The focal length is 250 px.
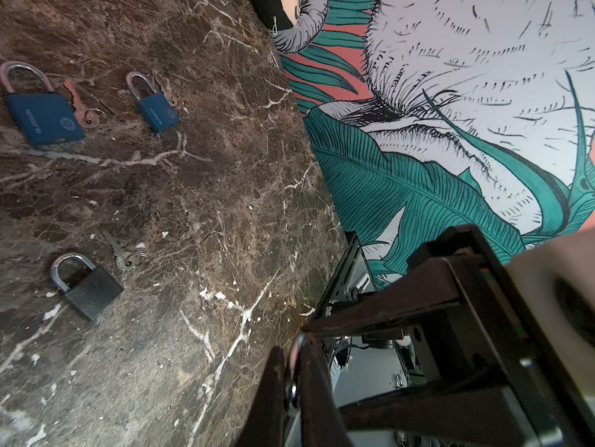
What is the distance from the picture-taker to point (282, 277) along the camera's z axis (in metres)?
0.43

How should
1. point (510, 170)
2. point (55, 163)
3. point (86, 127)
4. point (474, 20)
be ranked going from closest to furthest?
point (55, 163)
point (86, 127)
point (474, 20)
point (510, 170)

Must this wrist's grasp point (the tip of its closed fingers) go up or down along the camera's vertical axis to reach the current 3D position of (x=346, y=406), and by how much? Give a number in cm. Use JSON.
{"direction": "down", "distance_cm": 2.9}

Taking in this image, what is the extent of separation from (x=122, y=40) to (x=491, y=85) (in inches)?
25.83

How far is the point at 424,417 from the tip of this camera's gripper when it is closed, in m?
0.06

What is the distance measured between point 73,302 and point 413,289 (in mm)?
241

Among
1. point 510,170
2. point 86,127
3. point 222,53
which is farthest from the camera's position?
point 510,170

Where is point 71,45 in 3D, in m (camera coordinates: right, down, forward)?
(-0.218, -0.160, 0.233)

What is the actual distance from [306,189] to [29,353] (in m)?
0.48

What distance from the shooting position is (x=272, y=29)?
0.56 m

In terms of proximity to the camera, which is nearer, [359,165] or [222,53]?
[222,53]

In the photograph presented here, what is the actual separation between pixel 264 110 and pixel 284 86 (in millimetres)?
138

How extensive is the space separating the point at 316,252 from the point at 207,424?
13.39 inches

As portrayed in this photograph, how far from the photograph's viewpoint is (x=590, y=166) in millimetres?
508

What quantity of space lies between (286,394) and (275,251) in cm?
34.9

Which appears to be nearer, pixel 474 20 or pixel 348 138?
pixel 474 20

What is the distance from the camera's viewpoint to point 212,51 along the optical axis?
400 millimetres

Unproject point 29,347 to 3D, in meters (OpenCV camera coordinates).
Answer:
(-0.190, 0.082, 0.176)

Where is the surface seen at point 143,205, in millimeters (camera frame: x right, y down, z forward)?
(-163, -18, 261)

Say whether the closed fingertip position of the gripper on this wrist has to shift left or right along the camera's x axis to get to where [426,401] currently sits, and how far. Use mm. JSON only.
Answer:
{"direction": "right", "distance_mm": 55}

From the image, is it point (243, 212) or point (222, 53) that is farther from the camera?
point (222, 53)

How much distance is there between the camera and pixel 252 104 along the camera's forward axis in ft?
1.52

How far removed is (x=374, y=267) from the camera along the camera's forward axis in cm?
80.0

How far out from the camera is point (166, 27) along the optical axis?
33.0 cm

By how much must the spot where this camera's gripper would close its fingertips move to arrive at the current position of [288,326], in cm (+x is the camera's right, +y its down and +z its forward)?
(-1.4, 11.1, 32.4)

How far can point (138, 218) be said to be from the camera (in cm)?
25.5

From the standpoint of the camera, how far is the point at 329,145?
0.71 m
